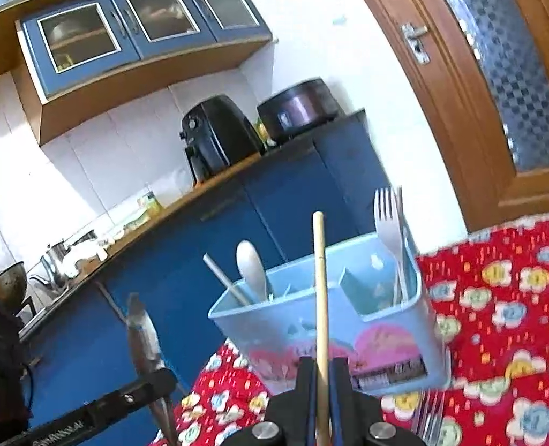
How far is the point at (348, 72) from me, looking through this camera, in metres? About 1.349 m from the camera.
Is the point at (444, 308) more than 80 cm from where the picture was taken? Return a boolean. False
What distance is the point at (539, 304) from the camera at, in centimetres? 24.2 cm from the camera.
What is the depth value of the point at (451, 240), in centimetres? Depth: 141.9 cm.
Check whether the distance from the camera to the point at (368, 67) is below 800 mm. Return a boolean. False
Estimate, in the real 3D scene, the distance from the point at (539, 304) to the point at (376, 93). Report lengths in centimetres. Roughly 127.3 cm.
